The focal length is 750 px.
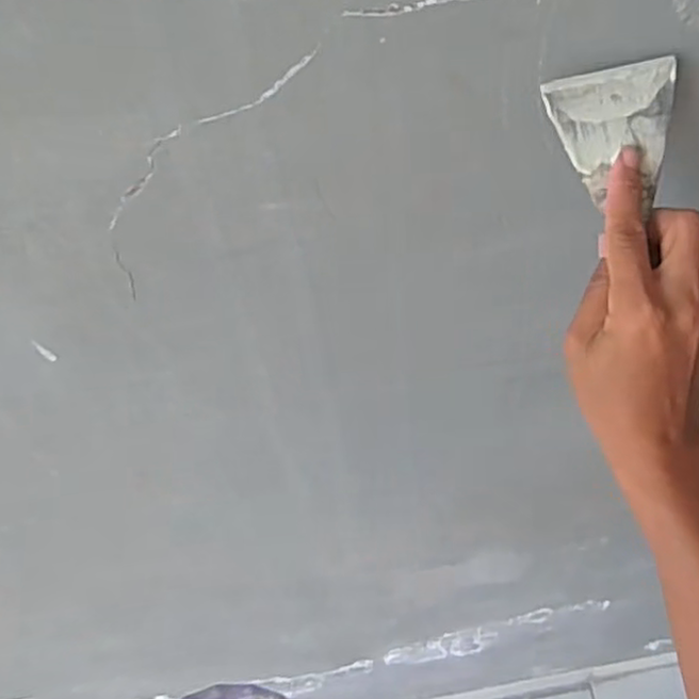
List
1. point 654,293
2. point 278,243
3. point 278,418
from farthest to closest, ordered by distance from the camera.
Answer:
point 278,418, point 278,243, point 654,293

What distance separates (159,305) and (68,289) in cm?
5.4

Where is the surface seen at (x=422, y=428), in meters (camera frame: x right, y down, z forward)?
(0.067, 0.070, 0.662)

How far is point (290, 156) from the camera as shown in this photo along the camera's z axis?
0.409 meters

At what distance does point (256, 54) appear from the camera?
366 millimetres

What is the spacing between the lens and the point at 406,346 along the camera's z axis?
1.817 feet

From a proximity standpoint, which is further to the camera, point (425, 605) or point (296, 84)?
point (425, 605)

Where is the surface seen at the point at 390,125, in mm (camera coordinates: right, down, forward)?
(23, -122, 405)

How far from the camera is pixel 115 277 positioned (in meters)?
0.476

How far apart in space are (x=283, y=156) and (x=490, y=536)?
0.591 m

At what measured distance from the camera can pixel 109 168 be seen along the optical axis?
412 mm

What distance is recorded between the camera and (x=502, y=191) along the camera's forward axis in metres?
0.444

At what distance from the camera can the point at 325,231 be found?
1.501 ft

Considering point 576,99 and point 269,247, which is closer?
point 576,99

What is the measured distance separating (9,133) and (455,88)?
0.226m

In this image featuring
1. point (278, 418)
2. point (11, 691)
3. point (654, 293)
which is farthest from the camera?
point (11, 691)

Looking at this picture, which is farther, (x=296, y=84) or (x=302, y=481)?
(x=302, y=481)

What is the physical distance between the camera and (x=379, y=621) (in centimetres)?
102.9

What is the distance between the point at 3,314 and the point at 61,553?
0.332 metres

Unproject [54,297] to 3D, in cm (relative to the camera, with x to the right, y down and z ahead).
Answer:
(-17.6, -3.2, 48.3)

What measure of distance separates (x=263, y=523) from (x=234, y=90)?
45.3cm

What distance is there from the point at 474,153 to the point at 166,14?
0.573 feet

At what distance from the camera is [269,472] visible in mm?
657
